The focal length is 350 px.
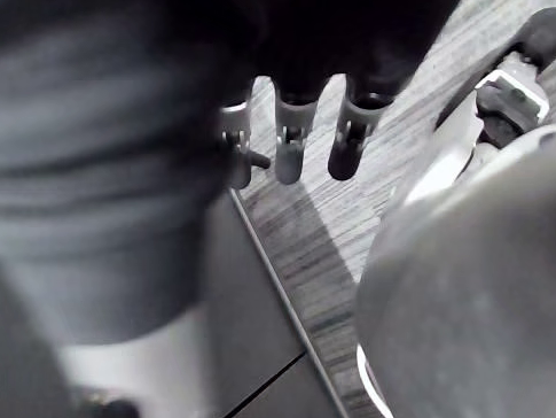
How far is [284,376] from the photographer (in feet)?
1.318

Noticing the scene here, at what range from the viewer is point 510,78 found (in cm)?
47.2

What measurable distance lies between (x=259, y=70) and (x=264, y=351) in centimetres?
37.5

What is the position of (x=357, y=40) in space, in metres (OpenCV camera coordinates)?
(0.017, -0.036, 0.076)

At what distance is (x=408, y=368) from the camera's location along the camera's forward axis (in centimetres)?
10.2

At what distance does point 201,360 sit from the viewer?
0.278ft

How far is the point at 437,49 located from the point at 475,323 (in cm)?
60.5

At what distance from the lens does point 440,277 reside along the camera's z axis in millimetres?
132

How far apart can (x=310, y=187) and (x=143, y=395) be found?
645mm

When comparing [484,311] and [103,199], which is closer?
[103,199]

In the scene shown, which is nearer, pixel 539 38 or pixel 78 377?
pixel 78 377

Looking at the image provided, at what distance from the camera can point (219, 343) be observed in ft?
1.149

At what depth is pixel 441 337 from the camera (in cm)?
9.0

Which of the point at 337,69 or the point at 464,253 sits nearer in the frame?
the point at 337,69

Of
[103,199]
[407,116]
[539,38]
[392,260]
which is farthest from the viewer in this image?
[407,116]

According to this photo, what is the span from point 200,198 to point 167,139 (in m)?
0.013

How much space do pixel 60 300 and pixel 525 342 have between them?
0.314 feet

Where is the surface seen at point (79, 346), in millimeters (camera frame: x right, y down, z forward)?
(-41, 29, 69)

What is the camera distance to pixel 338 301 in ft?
2.233

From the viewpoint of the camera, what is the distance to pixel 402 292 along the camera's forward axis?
0.534 ft

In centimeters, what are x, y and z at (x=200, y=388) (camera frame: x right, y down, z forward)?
(-2.1, 4.8, 8.9)

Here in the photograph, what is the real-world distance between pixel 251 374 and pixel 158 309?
0.334 metres

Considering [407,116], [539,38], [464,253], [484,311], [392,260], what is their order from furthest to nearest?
[407,116]
[539,38]
[392,260]
[464,253]
[484,311]
